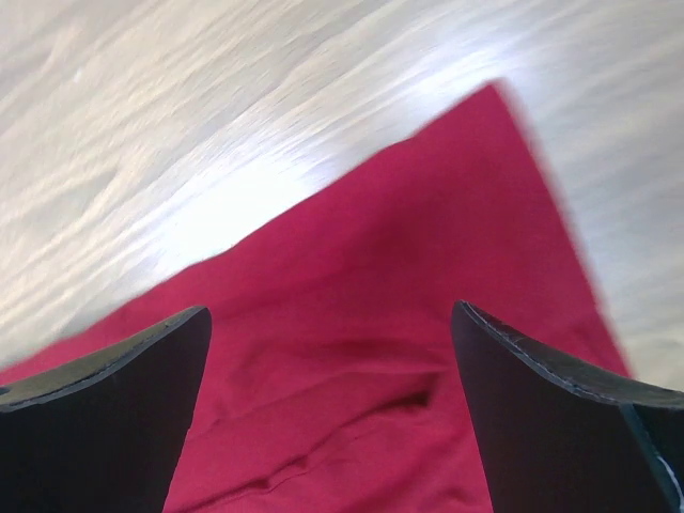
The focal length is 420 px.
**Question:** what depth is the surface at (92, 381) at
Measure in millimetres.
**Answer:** Somewhere near 82 millimetres.

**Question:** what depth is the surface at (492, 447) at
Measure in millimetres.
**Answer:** Somewhere near 110 millimetres.

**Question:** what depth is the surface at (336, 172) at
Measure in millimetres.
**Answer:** Somewhere near 215 millimetres.

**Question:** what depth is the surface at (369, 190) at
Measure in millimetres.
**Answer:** Somewhere near 214 millimetres.

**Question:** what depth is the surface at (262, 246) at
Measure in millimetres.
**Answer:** Somewhere near 230 millimetres.

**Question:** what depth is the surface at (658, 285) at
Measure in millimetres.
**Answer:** Somewhere near 199 millimetres.

